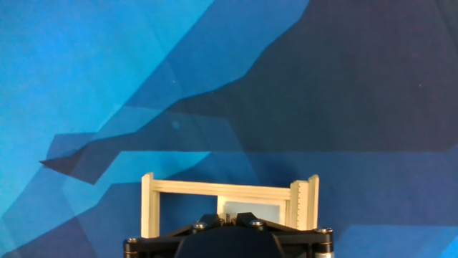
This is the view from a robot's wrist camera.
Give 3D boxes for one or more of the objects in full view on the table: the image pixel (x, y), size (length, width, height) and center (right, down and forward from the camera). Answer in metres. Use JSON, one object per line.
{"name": "beige wooden frame", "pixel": [298, 203], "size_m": [0.150, 0.055, 0.027], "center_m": [-0.002, 0.062, 0.277]}

